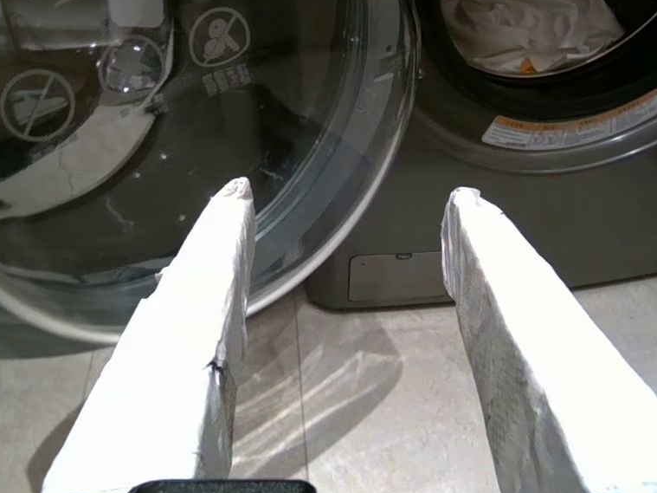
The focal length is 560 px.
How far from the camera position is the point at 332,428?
2.701 ft

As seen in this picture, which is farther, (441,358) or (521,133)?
(441,358)

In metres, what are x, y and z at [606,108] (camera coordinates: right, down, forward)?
(0.365, -0.182, 0.750)

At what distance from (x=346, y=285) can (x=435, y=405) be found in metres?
0.23

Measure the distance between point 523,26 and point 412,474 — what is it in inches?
25.62

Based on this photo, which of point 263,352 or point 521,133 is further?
point 263,352

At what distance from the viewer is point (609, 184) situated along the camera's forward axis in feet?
2.62

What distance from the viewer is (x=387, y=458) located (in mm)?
792

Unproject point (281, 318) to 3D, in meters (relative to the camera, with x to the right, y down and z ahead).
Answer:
(-0.080, 0.121, 0.953)

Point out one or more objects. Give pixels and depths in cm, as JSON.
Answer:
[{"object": "tiled floor", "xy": [350, 405], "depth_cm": 84.7}]

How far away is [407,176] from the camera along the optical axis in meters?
0.74

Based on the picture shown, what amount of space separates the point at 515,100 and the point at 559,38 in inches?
5.82

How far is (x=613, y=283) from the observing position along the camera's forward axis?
3.272 feet

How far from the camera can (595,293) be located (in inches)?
38.83

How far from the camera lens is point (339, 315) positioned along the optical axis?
959mm

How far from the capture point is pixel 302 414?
2.750ft

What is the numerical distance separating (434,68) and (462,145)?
0.11 metres
